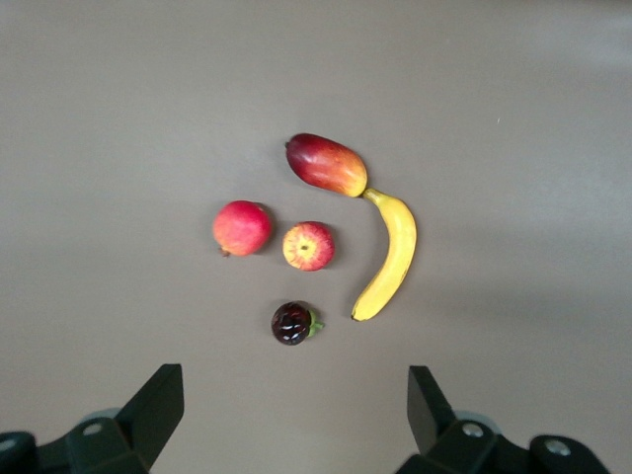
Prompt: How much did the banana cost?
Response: I can't tell its price from the photo.

Prompt: Between the spot at <57, 149> and the banana at <394, 252>, which is nearer the lens?
Response: the banana at <394, 252>

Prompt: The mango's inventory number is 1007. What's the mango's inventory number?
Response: It's 1007.

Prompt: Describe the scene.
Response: Several pieces of produce lie on a plain grey surface, including a yellow banana, a red and yellow mango, an apple, another round red fruit and a small dark purple item with a green stem. Two black gripper fingers reach in from the bottom corners.

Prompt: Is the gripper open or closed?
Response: It's open.

